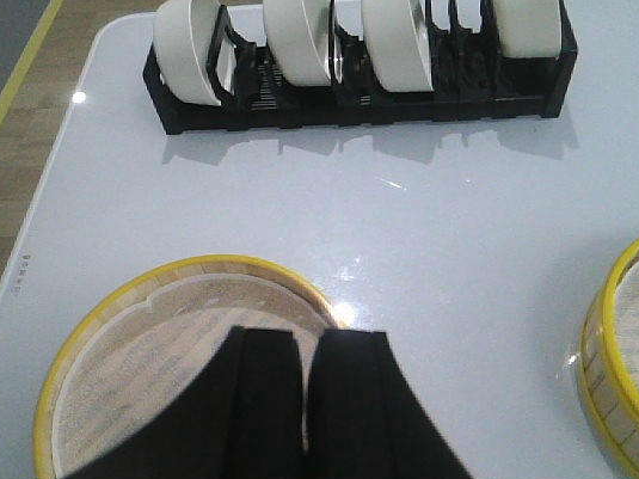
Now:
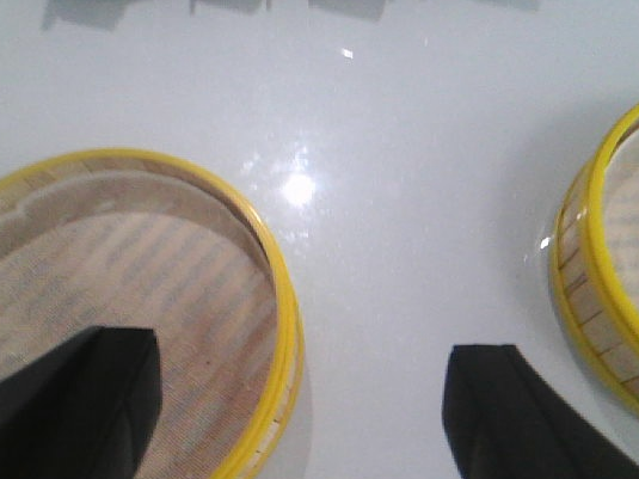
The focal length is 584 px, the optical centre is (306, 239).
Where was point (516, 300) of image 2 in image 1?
[549, 395]
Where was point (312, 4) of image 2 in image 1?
[375, 148]
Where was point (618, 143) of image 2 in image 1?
[626, 267]
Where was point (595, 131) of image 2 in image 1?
[612, 258]
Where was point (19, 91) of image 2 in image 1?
[144, 209]
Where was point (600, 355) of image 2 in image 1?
[620, 445]
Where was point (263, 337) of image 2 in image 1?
hidden
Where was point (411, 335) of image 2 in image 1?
[459, 420]
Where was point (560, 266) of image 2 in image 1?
[585, 368]
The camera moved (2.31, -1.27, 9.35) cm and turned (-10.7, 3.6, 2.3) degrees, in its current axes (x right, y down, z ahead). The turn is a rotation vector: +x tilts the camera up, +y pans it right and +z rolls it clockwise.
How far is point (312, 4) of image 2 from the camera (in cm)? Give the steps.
In image 1: (375, 148)
Lens distortion: small
With the camera's turn undone = (375, 148) rotated by (10.7, -3.6, -2.3) degrees = (334, 30)
Disparity in y = 30 − 4 = 26 px
Pixels from centre = 30 − 239 = -209 px
Depth = (focal length × move down − pixels from centre × move ahead) / disparity = (584 × (-1.27) − (-209) × 9.35) / 26 = (-741.68 − (-1954.15)) / 26 = 1212.47 / 26 = 46.6 cm
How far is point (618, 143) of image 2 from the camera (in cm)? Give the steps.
In image 1: (626, 267)
Lens distortion: small
With the camera's turn undone = (626, 267) rotated by (10.7, -3.6, -2.3) degrees = (581, 146)
Disparity in x = 581 − 618 = -37 px
Pixels from centre = 581 − 306 = 275 px
Depth = (focal length × move right − pixels from centre × move ahead) / disparity = (584 × 2.31 − 275 × 9.35) / (-37) = (1349.04 − 2571.25) / (-37) = -1222.21 / (-37) = 33.0 cm
